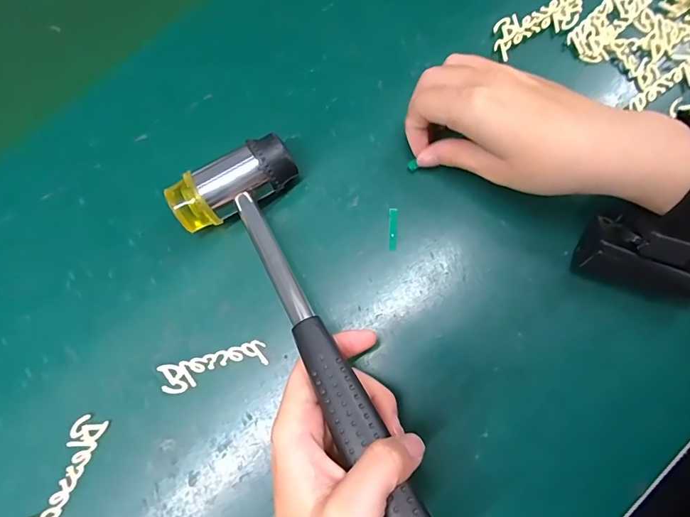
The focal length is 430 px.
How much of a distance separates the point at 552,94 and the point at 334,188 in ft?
0.47

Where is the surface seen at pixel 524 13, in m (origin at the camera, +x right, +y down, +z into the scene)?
(0.128, -0.175, 0.298)

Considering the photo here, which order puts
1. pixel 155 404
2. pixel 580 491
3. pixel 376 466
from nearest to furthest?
pixel 376 466, pixel 580 491, pixel 155 404

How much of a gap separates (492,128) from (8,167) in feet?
1.08

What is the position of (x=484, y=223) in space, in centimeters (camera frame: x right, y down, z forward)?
(9.0, -2.3, 27.0)

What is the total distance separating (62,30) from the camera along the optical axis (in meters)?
0.36

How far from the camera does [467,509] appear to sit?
242 millimetres

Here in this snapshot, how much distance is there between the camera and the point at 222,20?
0.33 m

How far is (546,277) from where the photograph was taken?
0.26 m

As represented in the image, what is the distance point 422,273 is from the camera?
27.3 cm

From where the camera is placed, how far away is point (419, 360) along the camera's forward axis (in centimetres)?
26.3

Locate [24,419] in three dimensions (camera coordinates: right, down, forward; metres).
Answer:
(-0.194, 0.098, 0.279)

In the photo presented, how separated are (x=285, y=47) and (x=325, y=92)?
0.05m

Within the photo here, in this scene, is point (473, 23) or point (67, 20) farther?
point (67, 20)

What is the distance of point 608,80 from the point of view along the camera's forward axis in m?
0.29

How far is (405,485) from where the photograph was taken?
0.19 meters

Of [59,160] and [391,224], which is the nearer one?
[391,224]

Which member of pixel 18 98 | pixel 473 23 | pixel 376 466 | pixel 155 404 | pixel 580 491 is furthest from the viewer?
pixel 18 98

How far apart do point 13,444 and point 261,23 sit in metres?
0.32

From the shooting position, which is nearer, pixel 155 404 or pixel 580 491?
pixel 580 491

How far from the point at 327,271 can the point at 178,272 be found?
9.7 cm

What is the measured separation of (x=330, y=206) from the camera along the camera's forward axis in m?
0.29

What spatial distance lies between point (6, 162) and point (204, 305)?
0.601 feet
